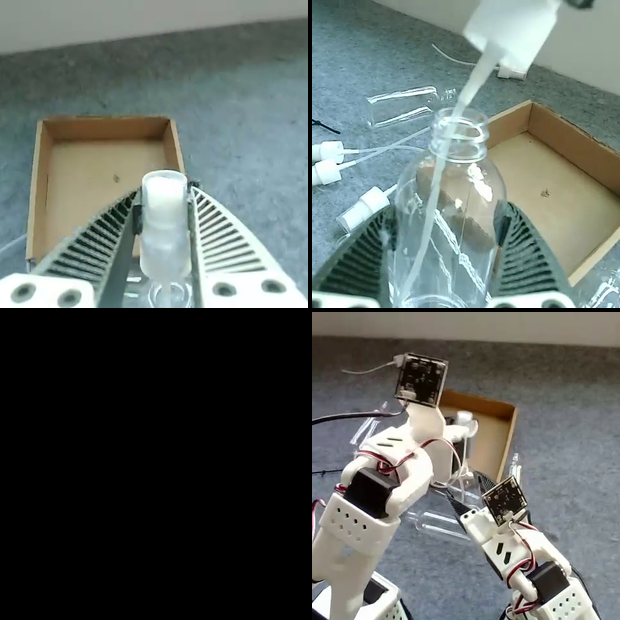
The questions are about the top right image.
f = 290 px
[request] From where this photo was taken, how far away is the spot at pixel (457, 95)?
[A] 393 mm
[B] 678 mm
[reply] [A]
[request] Which sits closer to the camera, the spot at pixel (441, 101) or the spot at pixel (472, 57), in this frame?
[A] the spot at pixel (472, 57)
[B] the spot at pixel (441, 101)
[reply] [B]
[request] How far off is the spot at pixel (515, 138) from whoever took this picture?
[A] 608 mm
[B] 338 mm
[C] 105 mm
[D] 188 mm
[reply] [B]
[request] Any idea how far the spot at pixel (606, 285) is from the spot at pixel (412, 246)?
[A] 192 mm
[B] 119 mm
[C] 74 mm
[reply] [A]
[request] How far away does the spot at pixel (458, 71) sit from the point where this was shot?
[A] 808 mm
[B] 437 mm
[reply] [B]
[request] What's the distance from my viewpoint to the spot at pixel (412, 246)?
[A] 105 mm
[B] 214 mm
[reply] [A]
[request] Roughly how far is the spot at pixel (458, 71) from the spot at pixel (515, 138) in the actual scene?
[A] 34 mm
[B] 161 mm
[C] 349 mm
[D] 74 mm
[reply] [B]
[request] Depth estimate for the spot at pixel (606, 285), please.
[A] 501 mm
[B] 106 mm
[C] 230 mm
[reply] [C]
